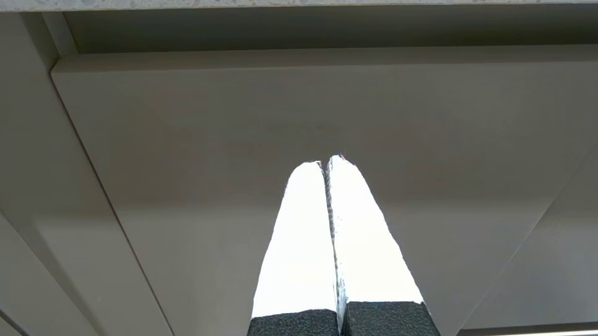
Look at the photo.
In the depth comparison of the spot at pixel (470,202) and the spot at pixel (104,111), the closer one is the spot at pixel (104,111).
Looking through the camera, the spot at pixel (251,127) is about 21.4 centimeters away.
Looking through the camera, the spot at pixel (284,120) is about 21.3 centimeters away.
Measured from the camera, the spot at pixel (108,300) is 34.0 centimeters away.
